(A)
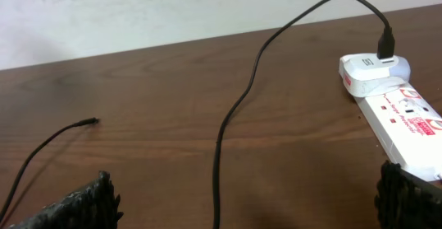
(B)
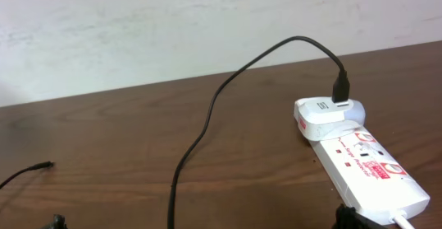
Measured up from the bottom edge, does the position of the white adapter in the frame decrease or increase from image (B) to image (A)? Increase
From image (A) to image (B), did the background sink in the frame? Yes
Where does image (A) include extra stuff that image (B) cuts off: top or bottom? Bottom
